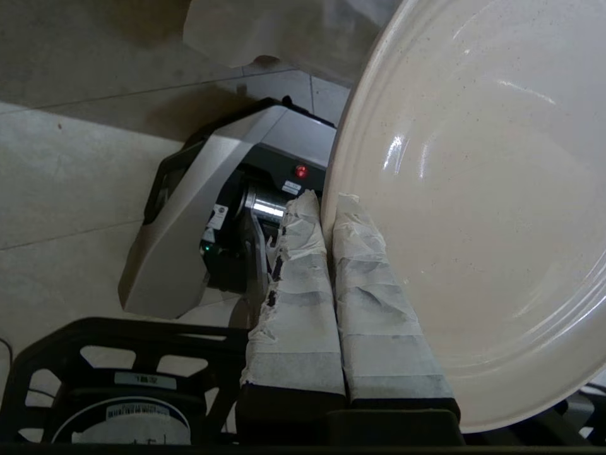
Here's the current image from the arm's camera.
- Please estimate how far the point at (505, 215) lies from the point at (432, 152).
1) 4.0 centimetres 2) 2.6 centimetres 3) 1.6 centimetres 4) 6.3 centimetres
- 1) 4.0 centimetres
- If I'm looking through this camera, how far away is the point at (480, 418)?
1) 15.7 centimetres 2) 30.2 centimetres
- 1) 15.7 centimetres
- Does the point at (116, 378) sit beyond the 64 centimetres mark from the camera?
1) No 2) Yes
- 1) No
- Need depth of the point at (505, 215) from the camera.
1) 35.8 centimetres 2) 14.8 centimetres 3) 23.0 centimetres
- 2) 14.8 centimetres
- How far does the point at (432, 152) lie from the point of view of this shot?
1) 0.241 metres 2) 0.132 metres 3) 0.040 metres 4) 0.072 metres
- 2) 0.132 metres
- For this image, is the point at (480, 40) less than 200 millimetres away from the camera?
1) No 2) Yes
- 2) Yes
